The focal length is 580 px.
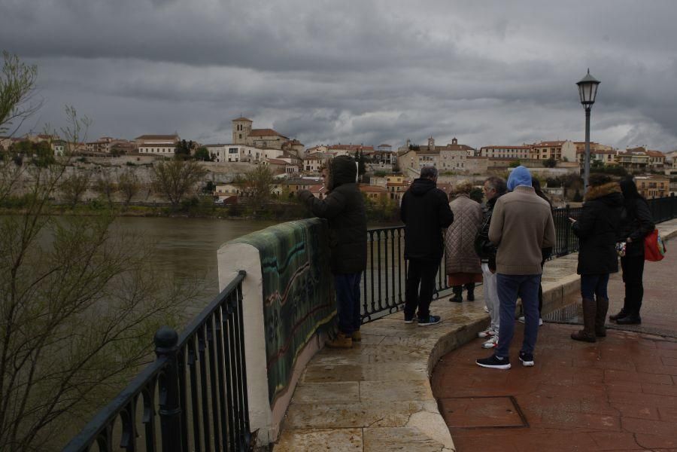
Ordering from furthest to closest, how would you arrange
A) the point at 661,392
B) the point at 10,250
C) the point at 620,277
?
the point at 10,250, the point at 620,277, the point at 661,392

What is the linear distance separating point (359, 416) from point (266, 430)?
56 centimetres

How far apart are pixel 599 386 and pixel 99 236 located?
10.4 metres

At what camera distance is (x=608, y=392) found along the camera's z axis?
387 centimetres

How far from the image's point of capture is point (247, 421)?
2773 mm

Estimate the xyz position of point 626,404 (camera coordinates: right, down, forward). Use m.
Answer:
(1.82, 1.12, 3.66)

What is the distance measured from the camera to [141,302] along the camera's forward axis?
15234mm

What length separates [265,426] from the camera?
9.43 ft

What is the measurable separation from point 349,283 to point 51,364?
947 centimetres

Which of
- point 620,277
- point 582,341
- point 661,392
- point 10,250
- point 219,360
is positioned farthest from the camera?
point 10,250

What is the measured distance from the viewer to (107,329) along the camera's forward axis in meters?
11.6

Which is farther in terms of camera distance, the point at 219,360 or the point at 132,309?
the point at 132,309

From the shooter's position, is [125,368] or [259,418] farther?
[125,368]

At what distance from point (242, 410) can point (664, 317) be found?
5.14m

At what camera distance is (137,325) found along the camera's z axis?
13453 millimetres

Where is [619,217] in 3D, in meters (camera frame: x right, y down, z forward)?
(2.38, -0.07, 4.92)

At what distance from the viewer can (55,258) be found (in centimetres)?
1172

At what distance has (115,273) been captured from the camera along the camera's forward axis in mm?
11891

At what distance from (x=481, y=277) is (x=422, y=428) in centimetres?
284

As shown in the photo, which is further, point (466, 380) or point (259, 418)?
point (466, 380)

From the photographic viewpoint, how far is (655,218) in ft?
60.4

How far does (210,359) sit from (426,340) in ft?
9.32

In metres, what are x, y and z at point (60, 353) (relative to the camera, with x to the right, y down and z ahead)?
(-6.09, 2.79, 12.70)
